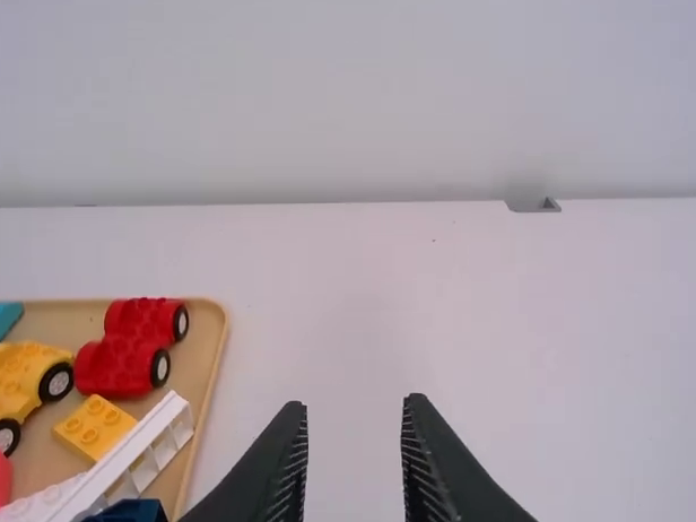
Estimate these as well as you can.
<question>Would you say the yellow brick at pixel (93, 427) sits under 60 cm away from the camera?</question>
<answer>Yes.</answer>
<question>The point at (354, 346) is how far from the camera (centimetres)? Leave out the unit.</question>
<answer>37.4</answer>
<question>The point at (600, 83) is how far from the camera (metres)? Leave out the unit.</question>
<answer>0.515</answer>
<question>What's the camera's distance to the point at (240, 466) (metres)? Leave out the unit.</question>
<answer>0.065</answer>
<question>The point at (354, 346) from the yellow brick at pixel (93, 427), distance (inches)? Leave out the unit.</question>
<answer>7.7</answer>
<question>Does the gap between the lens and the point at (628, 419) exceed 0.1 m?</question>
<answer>Yes.</answer>
